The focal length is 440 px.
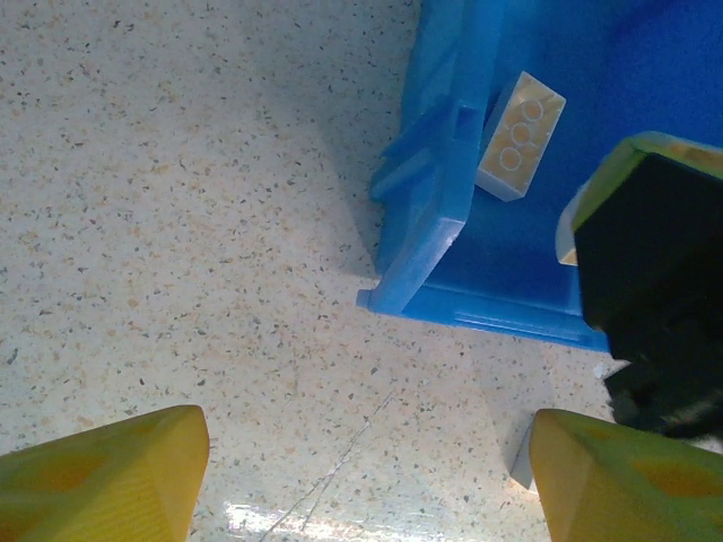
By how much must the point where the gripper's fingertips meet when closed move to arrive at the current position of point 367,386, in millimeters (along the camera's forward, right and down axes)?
(152, 2, 31)

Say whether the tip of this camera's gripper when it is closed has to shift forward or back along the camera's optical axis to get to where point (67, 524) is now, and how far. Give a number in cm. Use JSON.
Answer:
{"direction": "back", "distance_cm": 4.0}

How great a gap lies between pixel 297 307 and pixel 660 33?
0.255 metres

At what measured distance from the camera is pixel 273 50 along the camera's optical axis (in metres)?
0.236

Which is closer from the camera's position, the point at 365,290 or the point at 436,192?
the point at 436,192

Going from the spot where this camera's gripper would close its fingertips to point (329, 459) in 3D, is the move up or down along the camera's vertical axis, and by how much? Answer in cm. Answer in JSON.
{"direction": "down", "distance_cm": 6.9}

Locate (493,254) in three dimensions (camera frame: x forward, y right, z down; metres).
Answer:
(0.260, 0.078, -0.009)

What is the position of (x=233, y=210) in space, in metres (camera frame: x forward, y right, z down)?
(0.230, -0.067, -0.031)

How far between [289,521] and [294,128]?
0.694 feet

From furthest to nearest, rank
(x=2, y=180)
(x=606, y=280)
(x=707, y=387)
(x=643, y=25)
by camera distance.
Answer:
(x=643, y=25), (x=2, y=180), (x=606, y=280), (x=707, y=387)

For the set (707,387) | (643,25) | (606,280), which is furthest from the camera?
(643,25)

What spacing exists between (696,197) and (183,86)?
224 millimetres

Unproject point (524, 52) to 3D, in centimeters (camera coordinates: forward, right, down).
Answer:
(26.8, 10.0, -13.4)

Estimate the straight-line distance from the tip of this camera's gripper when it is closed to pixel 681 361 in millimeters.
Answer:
81

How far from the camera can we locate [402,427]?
0.250 m

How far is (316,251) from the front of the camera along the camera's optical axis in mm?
240

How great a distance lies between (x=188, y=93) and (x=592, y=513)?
240 millimetres

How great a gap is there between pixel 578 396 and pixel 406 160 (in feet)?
0.639

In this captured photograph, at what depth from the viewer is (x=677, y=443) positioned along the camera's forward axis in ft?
0.238

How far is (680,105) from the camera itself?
8.82 inches

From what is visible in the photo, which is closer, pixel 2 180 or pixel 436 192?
pixel 436 192

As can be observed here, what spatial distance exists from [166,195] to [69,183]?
0.045 metres

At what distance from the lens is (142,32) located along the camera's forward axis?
0.725 ft

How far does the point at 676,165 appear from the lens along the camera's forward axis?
4.79 inches

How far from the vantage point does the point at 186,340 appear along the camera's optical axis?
0.224m

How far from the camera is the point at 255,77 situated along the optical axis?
0.767 feet

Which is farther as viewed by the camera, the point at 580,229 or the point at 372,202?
the point at 372,202
